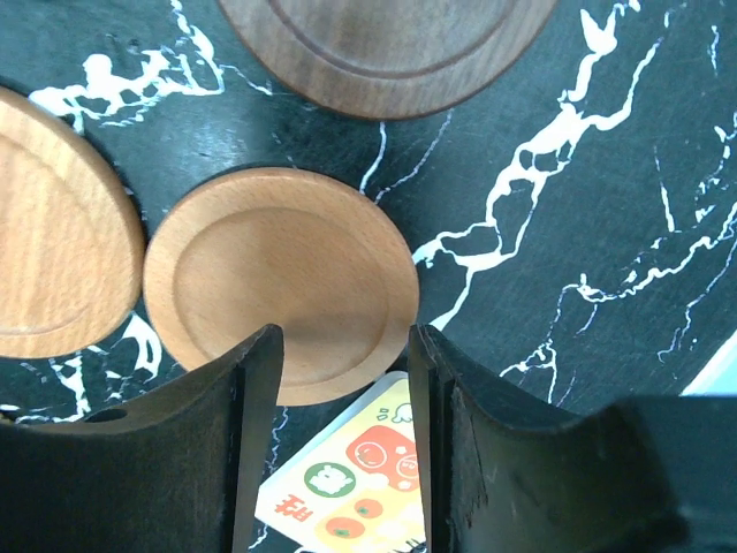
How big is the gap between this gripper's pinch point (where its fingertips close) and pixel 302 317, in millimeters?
16

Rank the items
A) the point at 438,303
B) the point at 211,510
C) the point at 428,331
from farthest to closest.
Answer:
the point at 438,303, the point at 428,331, the point at 211,510

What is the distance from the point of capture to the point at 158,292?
5.65 inches

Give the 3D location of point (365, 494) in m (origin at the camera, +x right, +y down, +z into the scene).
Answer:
(-0.002, 0.092, 0.194)

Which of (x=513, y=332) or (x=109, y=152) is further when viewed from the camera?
(x=513, y=332)

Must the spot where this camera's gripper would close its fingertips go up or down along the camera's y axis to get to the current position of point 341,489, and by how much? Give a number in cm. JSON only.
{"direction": "down", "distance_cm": 7.2}

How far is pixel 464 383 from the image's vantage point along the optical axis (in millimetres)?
91

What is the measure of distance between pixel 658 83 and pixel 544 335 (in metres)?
0.090

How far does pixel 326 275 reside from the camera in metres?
0.146

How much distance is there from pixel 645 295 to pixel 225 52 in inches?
6.30

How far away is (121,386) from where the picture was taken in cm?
17.2

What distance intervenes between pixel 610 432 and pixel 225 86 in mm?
122

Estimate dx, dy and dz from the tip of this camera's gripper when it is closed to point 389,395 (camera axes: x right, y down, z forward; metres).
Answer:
(0.016, 0.027, 0.022)

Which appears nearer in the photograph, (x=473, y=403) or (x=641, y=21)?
(x=473, y=403)

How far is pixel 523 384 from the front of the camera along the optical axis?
18.3 centimetres

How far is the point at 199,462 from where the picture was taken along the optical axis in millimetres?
70

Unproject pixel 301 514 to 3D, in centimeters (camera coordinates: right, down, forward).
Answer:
(-3.0, 10.4, 20.1)

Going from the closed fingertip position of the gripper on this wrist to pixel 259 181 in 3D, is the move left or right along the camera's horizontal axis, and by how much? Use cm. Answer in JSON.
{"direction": "left", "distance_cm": 2.3}

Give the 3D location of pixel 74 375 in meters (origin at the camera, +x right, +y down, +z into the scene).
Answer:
(-0.110, 0.035, 0.168)

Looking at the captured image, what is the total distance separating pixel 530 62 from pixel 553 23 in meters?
0.010

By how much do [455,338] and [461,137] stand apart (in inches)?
2.88

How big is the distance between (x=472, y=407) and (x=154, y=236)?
106 millimetres

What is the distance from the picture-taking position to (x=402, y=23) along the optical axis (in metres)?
0.111

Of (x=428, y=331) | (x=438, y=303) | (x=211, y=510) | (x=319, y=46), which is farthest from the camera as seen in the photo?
(x=438, y=303)

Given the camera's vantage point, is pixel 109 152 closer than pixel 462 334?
Yes

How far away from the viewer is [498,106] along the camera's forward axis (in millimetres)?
128

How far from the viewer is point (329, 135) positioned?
0.130m
